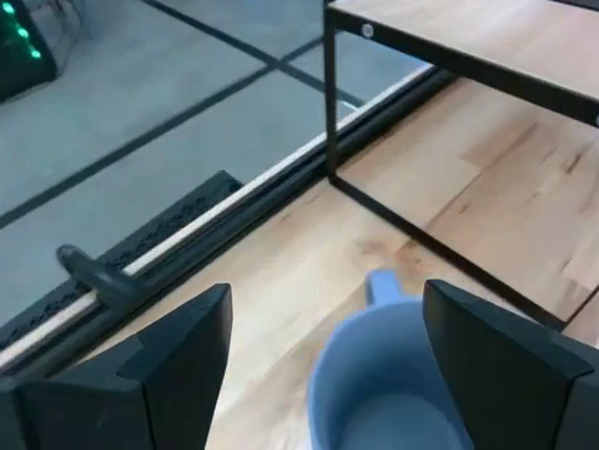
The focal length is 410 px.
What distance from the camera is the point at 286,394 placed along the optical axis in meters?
0.25

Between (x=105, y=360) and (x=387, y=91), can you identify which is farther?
(x=387, y=91)

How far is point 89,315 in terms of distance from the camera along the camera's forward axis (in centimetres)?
27.1

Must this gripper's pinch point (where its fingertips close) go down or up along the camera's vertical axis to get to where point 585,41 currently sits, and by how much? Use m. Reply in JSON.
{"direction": "up", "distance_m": 0.109}

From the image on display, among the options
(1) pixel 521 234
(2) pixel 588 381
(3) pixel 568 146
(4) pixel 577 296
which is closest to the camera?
(2) pixel 588 381

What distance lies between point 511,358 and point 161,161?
182.5 cm

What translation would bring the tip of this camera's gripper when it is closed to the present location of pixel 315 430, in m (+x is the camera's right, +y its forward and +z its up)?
(-0.002, 0.031, -0.052)

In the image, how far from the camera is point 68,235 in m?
1.52

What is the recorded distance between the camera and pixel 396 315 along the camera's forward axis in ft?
0.57

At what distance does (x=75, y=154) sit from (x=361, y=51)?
148.7 centimetres

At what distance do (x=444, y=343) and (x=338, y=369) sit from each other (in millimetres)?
89

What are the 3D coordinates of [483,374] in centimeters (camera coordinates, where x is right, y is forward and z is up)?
(3.6, 7.9, -2.9)

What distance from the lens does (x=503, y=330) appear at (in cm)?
7.5

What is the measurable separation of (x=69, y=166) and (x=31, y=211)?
0.27 m

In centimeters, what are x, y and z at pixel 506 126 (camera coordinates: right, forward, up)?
(19.8, 39.3, 9.4)

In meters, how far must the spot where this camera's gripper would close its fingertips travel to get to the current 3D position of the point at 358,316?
0.06

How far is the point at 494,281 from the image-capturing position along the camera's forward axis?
0.933 feet

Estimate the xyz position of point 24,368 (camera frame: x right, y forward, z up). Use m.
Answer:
(-0.177, 0.252, -0.092)

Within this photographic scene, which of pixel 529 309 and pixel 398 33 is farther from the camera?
pixel 529 309

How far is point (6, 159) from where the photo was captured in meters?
1.85

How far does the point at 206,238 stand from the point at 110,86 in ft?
7.38

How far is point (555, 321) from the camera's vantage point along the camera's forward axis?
26.3cm

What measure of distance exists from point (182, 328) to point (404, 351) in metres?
0.14

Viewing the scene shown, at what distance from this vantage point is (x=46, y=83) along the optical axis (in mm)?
2275

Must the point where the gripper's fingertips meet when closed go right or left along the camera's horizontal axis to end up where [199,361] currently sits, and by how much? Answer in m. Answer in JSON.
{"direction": "left", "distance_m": 0.027}

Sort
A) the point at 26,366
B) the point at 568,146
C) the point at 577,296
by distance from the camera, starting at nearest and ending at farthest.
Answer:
the point at 26,366, the point at 577,296, the point at 568,146

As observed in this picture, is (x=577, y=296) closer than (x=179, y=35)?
Yes
